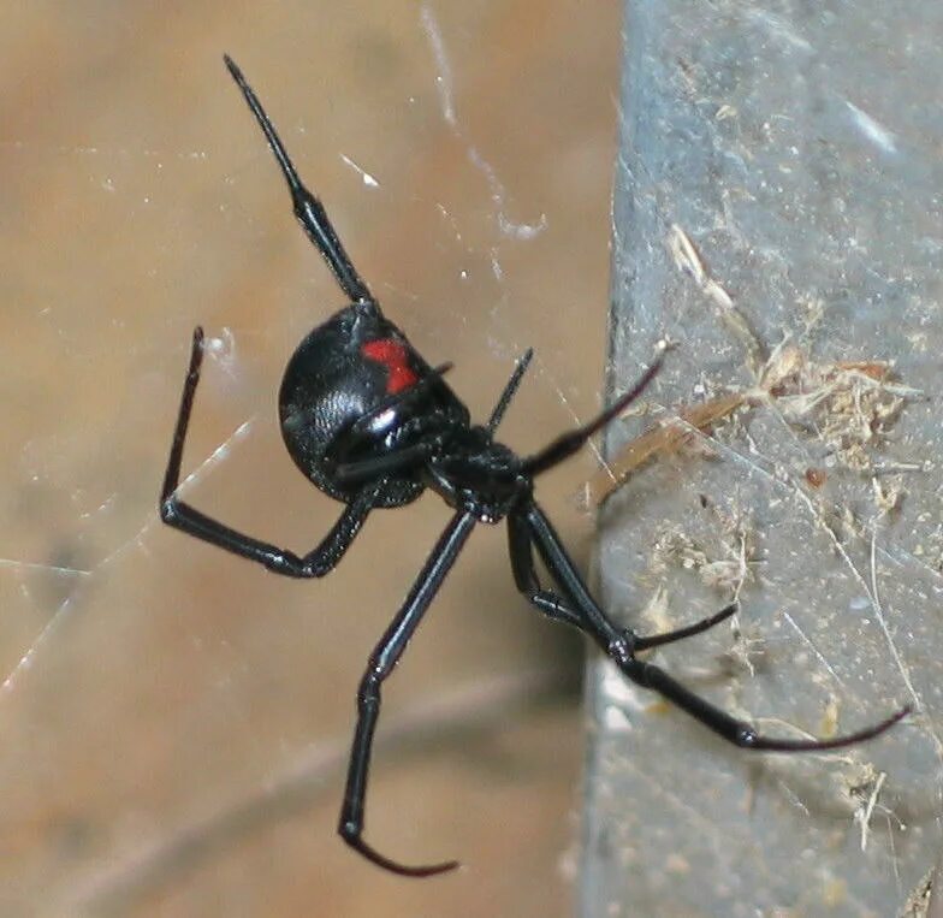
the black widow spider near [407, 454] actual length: 37 millimetres
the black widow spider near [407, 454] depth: 75 millimetres
